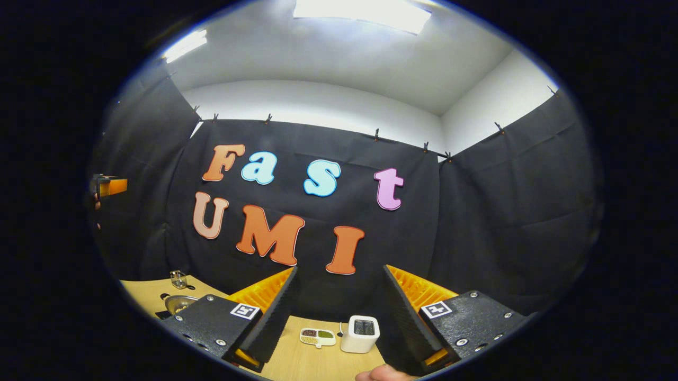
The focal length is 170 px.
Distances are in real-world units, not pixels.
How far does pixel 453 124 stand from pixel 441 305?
99.35 inches

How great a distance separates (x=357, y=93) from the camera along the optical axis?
201.7 centimetres

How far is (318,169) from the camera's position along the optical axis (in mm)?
925

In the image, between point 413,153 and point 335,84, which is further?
point 335,84

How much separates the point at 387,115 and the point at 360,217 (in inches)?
71.63

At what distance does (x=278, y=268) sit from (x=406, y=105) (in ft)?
8.90

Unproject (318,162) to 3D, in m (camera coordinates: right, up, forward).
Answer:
(-0.121, 0.205, 0.934)

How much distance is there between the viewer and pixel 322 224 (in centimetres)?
86.4

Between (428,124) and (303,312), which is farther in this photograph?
(428,124)

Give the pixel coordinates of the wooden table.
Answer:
(307, 365)

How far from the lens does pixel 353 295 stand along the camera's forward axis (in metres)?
0.80

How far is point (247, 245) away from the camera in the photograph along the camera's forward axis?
79.1 cm

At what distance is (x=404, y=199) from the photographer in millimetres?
933

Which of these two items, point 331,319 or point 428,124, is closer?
point 331,319

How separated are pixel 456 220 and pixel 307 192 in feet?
2.75

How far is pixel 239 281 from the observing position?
740 millimetres

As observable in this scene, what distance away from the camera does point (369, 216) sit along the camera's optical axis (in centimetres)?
90.0

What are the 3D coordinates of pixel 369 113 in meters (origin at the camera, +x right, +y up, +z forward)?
(0.391, 1.206, 1.961)
